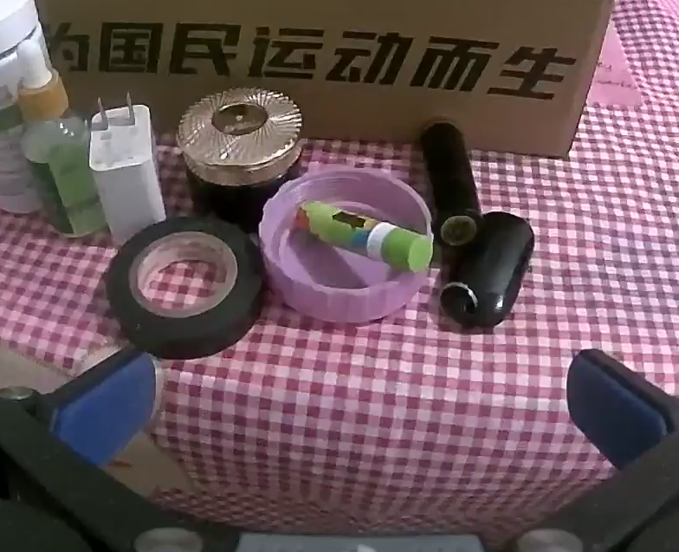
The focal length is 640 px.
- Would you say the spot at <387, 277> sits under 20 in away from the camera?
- Yep
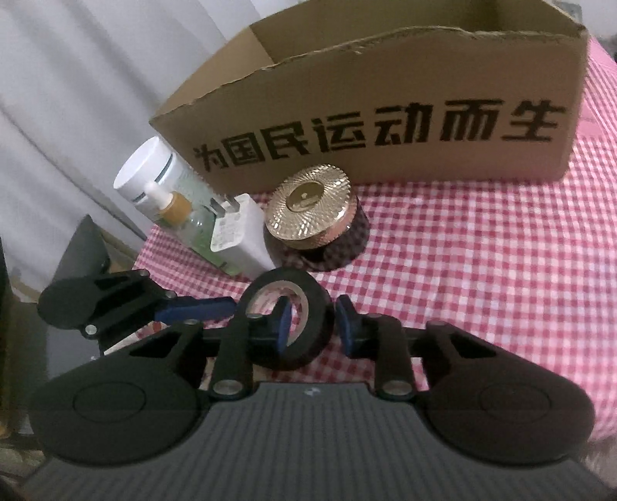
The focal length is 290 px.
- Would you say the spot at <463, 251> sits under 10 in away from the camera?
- Yep
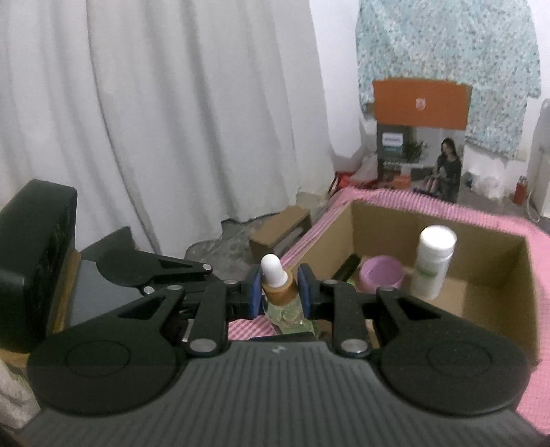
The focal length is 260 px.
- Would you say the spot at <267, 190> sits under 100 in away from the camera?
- Yep
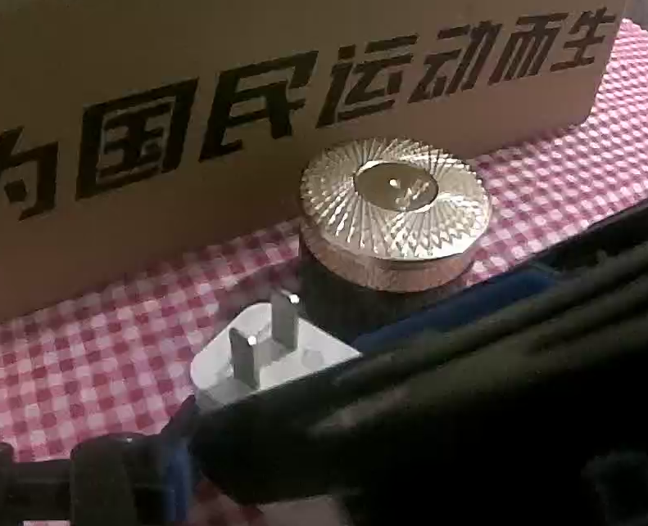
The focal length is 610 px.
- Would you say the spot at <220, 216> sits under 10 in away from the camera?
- Yep
